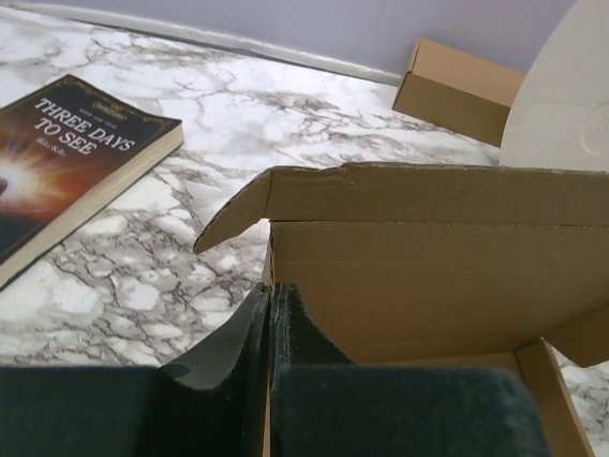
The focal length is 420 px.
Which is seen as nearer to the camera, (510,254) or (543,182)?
(543,182)

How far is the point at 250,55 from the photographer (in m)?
0.539

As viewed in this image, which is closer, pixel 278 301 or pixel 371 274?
pixel 278 301

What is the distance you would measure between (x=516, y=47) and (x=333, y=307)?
49.7 centimetres

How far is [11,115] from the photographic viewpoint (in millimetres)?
366

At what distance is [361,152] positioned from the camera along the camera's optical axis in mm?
443

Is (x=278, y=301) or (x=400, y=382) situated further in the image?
(x=278, y=301)

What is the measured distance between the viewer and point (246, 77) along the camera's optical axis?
0.488m

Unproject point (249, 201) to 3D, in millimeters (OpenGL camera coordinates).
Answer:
(-17, 9, -132)

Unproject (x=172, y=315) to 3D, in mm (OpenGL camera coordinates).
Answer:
(-93, -61, -290)

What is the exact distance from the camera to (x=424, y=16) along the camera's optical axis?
0.515 metres

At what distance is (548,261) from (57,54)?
500 millimetres

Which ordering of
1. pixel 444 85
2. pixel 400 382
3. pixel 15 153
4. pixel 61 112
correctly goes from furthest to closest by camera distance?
1. pixel 444 85
2. pixel 61 112
3. pixel 15 153
4. pixel 400 382

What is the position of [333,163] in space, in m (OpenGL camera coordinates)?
(0.029, 0.065, -0.424)

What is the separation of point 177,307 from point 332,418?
0.283 m

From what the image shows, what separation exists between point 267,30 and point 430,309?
0.447 meters

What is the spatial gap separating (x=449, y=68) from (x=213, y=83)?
0.270 meters

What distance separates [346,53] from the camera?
0.553 metres

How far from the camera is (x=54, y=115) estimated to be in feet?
1.230

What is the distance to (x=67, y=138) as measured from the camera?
359 mm

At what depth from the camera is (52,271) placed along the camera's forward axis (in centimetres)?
29.2

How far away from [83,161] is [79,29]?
9.41 inches

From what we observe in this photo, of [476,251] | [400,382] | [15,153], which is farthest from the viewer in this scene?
[15,153]
